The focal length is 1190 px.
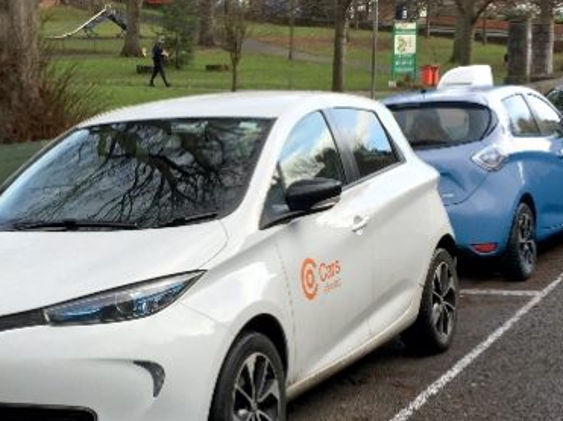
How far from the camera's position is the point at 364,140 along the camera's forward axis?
6.89 metres

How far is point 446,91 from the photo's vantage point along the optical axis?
34.5ft

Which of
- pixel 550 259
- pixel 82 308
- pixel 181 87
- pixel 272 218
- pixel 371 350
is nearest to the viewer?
pixel 82 308

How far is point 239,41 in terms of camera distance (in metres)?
32.4

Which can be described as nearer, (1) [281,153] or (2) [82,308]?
(2) [82,308]

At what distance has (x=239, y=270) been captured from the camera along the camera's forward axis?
5.12 metres

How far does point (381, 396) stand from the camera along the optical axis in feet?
21.4

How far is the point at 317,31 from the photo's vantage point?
7814 cm

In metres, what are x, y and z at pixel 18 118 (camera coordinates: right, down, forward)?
(-2.73, -0.96, 12.20)

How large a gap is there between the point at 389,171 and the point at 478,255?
9.78 feet

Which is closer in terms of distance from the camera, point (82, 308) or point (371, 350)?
point (82, 308)

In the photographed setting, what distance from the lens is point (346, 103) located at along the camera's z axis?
271 inches

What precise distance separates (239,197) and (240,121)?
75cm

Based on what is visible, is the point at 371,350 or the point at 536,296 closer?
the point at 371,350

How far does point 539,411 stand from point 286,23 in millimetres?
73442

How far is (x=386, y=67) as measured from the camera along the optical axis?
47.5 m

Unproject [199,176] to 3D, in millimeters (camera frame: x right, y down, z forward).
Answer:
(-395, -165, 5722)

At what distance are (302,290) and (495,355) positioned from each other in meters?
2.28

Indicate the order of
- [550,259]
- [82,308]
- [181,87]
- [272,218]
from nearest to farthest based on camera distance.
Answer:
[82,308] < [272,218] < [550,259] < [181,87]

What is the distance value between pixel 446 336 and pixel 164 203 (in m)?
2.60

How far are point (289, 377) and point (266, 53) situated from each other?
171ft

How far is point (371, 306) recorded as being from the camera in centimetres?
638

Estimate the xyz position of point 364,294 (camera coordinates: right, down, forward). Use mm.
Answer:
(429, 441, 6276)
